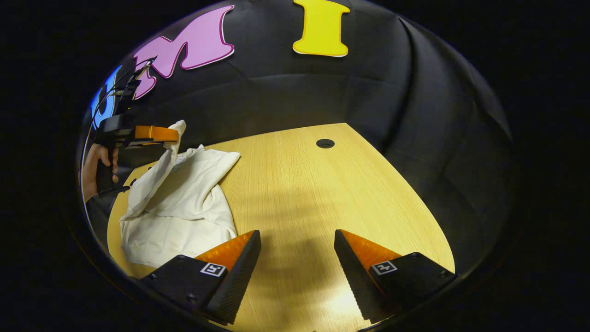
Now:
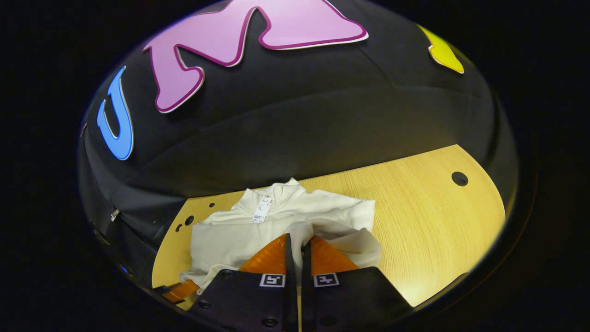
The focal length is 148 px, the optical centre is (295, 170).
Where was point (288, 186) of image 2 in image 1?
[196, 150]
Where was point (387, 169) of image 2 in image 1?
[263, 137]
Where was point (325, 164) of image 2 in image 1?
[218, 133]
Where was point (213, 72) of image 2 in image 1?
[160, 80]
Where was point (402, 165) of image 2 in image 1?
[277, 134]
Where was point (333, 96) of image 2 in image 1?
[214, 90]
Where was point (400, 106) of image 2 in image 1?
[262, 90]
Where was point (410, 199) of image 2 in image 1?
[268, 153]
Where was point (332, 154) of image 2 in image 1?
[220, 126]
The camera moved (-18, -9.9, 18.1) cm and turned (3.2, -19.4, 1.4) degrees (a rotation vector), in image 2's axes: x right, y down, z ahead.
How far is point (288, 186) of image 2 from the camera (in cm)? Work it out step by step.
Same point in image 1: (196, 150)
Lens distortion: too large to triangulate
Depth ≈ 39.0 cm
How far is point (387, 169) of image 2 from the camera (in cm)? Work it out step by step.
Same point in image 1: (263, 137)
Lens distortion: too large to triangulate
Depth ≈ 33.1 cm
